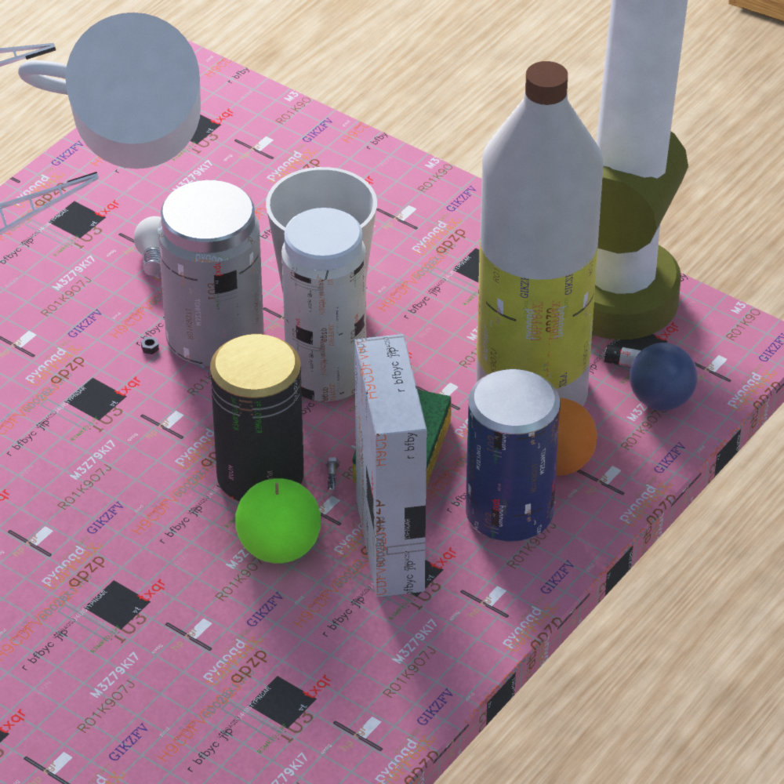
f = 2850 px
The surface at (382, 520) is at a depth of 7 ft.
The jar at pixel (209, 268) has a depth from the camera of 7 ft.
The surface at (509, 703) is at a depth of 10 ft.
